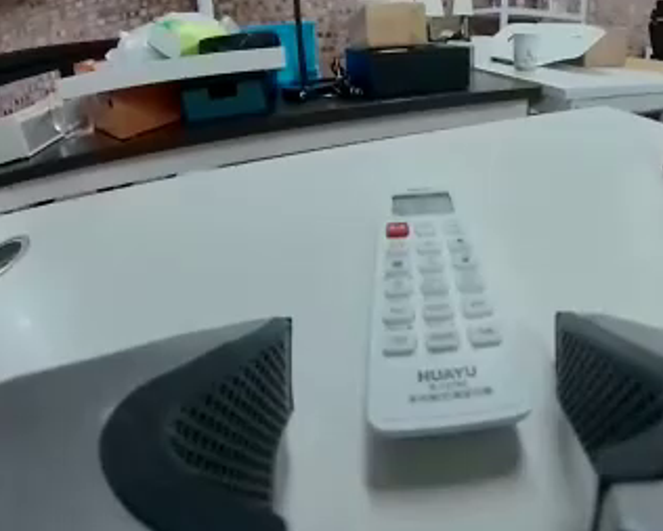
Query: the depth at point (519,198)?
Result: 7.3 inches
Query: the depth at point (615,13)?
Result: 75.0 inches
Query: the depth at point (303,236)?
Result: 7.6 inches
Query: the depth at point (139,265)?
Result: 7.6 inches
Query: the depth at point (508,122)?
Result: 11.7 inches
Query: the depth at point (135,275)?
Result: 7.3 inches
